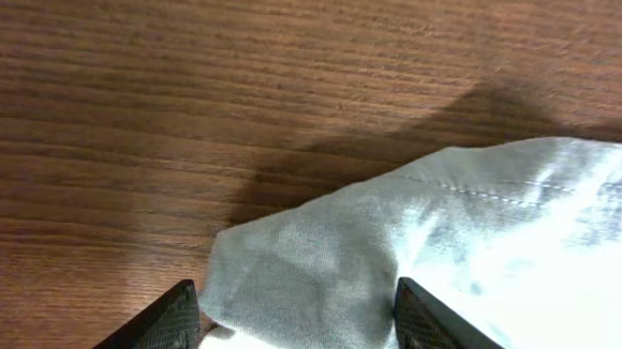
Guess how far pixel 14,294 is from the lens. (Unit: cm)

10.5 cm

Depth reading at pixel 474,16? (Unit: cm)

11.1 cm

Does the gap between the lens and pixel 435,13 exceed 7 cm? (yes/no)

Yes

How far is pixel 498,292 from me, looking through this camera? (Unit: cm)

11.4 cm

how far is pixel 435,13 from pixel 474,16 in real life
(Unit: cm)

1.3 cm

